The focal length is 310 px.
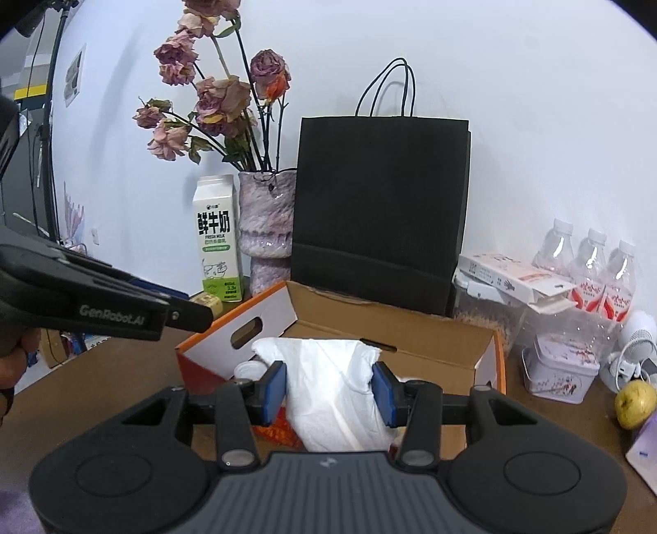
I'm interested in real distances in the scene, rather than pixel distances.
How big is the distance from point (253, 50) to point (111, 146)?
82.4cm

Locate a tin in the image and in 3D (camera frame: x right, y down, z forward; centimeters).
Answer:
(563, 370), at (30.6, 9.7, 30.3)

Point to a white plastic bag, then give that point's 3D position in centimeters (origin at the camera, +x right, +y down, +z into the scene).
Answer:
(329, 386), at (0.0, 3.8, 12.5)

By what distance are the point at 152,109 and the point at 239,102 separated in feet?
0.836

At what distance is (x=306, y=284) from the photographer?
49.2 cm

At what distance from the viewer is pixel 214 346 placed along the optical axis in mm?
343

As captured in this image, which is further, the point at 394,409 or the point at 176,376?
the point at 176,376

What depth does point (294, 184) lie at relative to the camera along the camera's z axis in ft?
1.536

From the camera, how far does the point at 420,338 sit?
410 millimetres

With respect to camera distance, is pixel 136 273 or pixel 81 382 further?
pixel 136 273

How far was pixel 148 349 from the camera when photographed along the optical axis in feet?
1.333

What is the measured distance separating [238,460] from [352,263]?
15.58 inches

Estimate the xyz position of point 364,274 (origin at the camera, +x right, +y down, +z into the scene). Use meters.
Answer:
(0.050, -0.031, 0.434)

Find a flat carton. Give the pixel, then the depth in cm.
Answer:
[513,275], 32.0 cm

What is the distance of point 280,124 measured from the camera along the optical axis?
52.6cm

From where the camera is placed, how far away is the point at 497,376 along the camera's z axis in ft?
0.928

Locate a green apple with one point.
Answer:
[635,403]

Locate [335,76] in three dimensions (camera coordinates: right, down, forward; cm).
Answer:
(1.1, -39.2, 44.2)

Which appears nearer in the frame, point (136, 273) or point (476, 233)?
point (476, 233)

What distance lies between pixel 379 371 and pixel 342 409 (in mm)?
22

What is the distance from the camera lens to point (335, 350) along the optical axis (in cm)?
13.9
